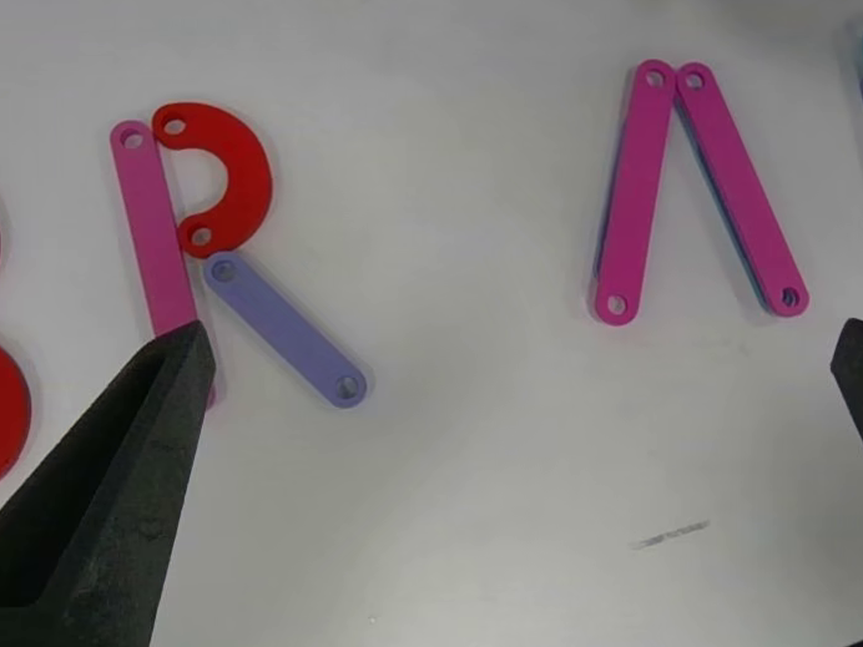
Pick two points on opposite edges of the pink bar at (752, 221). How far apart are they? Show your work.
Real size: about 13.2 cm
Endpoints: (685, 65), (793, 315)
Size in the image = sqrt((793 - 685)^2 + (315 - 65)^2) = 272 px
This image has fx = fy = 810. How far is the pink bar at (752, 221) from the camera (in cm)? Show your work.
Depth = focal length * real size / size in the image = 810 * 13.2 / 272 = 39.3 cm
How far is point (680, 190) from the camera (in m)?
0.387
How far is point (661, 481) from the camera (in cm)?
36.4
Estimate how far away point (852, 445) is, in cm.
38.2
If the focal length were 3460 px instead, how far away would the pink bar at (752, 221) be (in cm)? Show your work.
Depth = focal length * real size / size in the image = 3460 * 13.2 / 272 = 167.9 cm
